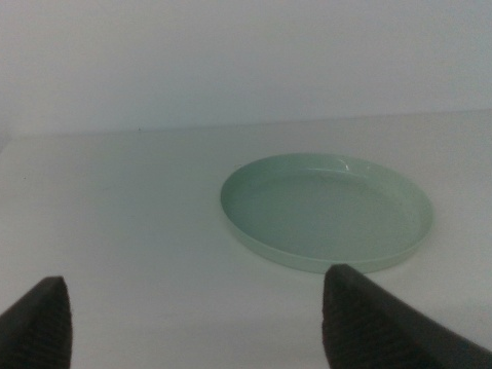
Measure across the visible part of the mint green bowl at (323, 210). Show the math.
Actual span ≈ 17.8 cm
Opposite edges: (225, 213), (431, 213)
Span in pixels = 431 − 225 = 206 px
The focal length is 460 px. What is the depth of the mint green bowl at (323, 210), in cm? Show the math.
Distance from the camera = focal length × actual span / span in pixels = 460 × 17.8 / 206 = 39.7 cm
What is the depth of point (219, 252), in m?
0.393
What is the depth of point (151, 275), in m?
0.370
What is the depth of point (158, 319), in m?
0.329
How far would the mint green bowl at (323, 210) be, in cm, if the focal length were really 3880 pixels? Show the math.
Distance from the camera = focal length × actual span / span in pixels = 3880 × 17.8 / 206 = 335.3 cm
